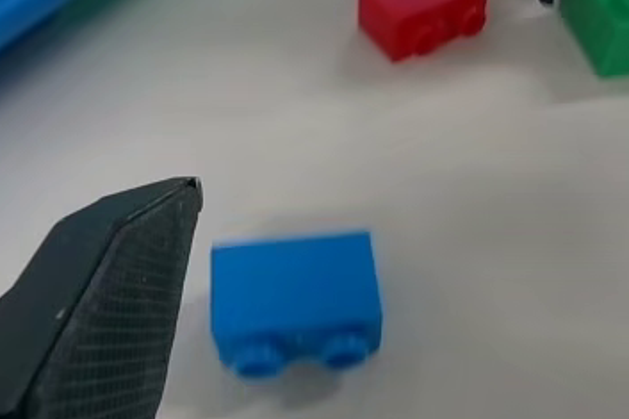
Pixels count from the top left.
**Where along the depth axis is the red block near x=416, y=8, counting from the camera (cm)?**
19.3 centimetres.

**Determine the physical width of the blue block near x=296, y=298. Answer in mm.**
31 millimetres.

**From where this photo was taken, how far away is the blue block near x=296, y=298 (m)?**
0.132 metres.

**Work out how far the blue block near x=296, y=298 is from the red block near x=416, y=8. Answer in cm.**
9.5 centimetres.

